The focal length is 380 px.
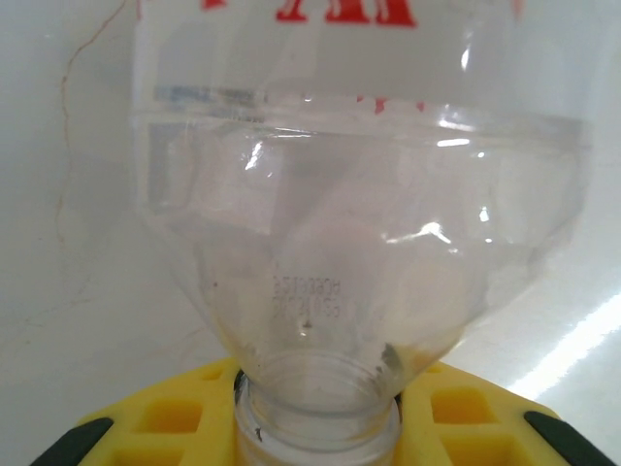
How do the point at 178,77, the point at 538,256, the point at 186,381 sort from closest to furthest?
the point at 186,381 < the point at 538,256 < the point at 178,77

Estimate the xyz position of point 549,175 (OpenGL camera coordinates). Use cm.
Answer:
(7.8, 1.9, -12.4)

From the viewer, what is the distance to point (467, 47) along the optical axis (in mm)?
126

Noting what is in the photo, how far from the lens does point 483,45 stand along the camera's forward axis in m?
0.126

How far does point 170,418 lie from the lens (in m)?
0.063

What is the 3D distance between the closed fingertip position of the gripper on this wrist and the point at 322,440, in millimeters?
35

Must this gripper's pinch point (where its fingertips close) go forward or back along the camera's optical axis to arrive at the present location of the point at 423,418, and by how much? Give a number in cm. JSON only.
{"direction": "back", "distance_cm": 3.3}

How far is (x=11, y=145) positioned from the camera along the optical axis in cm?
15.1

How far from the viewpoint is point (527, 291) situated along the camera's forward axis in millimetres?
126

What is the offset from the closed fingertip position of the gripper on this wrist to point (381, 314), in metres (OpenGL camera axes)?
(0.022, 0.008, -0.034)

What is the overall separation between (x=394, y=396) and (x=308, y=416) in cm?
1.8

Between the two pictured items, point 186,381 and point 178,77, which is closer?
point 186,381

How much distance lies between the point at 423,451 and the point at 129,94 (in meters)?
0.150

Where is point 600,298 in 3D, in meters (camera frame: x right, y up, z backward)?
(0.094, -0.021, -0.123)

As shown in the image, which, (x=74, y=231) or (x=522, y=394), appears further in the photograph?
(x=74, y=231)

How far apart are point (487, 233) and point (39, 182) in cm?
16.9

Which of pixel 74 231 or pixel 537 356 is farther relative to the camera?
pixel 74 231

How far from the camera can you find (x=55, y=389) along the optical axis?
0.486ft

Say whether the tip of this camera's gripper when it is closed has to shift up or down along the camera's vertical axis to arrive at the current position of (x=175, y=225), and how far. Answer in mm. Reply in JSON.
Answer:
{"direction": "up", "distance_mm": 37}

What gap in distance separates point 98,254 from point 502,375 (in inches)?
5.99

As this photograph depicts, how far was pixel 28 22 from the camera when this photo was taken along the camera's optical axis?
151 mm

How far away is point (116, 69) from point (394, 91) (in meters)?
0.106

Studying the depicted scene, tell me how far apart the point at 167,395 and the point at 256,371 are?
16mm

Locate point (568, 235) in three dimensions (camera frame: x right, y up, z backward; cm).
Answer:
(8.3, -0.1, -12.2)

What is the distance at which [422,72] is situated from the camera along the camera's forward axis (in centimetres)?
12.9

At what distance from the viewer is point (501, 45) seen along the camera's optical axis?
0.412 feet

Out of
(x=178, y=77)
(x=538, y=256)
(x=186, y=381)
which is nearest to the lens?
(x=186, y=381)
